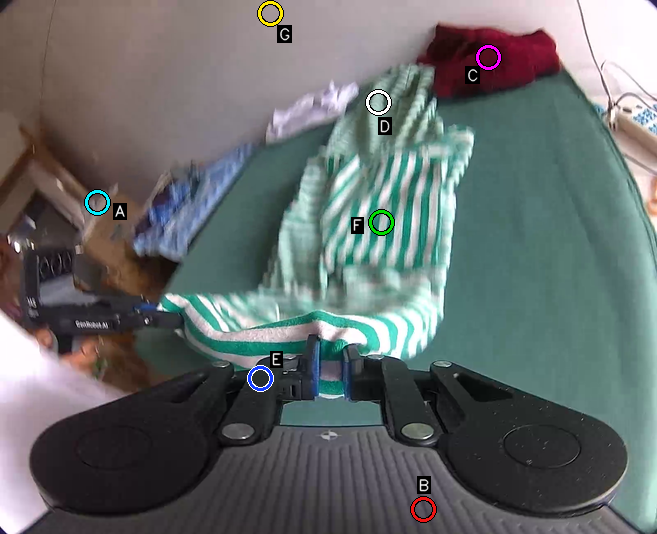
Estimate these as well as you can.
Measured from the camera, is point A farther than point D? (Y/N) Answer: Y
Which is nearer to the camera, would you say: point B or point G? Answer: Point B
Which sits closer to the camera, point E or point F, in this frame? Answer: Point E
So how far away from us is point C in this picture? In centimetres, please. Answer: 33.1 centimetres
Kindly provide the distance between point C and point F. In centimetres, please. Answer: 32.6 centimetres
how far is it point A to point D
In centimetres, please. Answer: 133.2 centimetres
